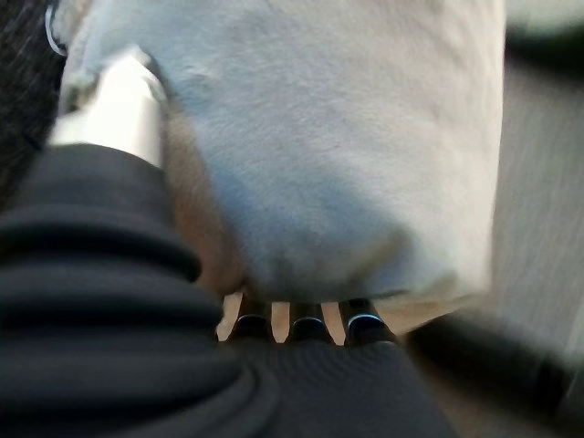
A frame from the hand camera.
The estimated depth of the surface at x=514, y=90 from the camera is 11.8 inches.
